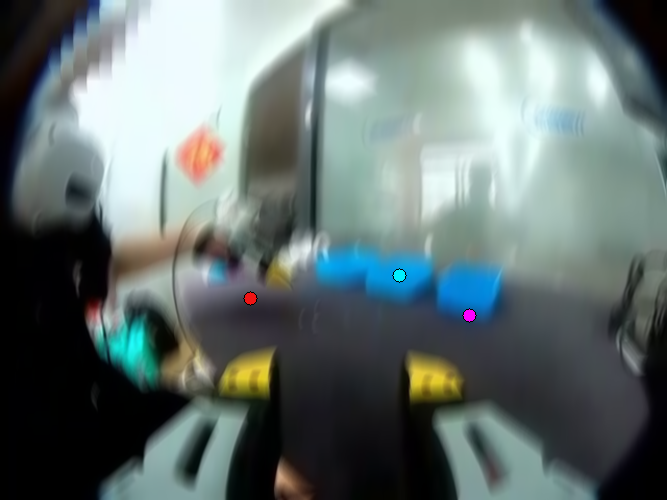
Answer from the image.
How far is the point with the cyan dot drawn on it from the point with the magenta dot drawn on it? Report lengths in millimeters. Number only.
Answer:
168
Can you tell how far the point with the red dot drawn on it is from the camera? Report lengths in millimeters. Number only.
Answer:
438
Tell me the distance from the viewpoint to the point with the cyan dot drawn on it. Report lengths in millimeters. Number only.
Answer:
450
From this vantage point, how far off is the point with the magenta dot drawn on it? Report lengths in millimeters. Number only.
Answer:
338
